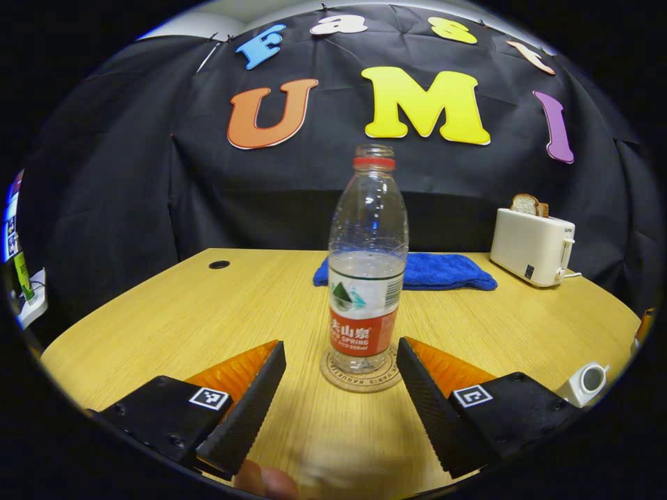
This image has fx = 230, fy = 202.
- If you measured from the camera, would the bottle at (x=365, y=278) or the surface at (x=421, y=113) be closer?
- The bottle at (x=365, y=278)
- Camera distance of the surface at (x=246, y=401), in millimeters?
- Around 71 millimeters
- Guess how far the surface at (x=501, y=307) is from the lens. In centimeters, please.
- Around 24.9 centimeters
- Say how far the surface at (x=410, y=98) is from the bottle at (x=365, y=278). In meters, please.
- Around 0.555 meters
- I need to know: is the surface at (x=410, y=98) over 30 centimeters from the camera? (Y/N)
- Y
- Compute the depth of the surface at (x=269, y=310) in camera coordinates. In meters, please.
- Around 0.284 meters
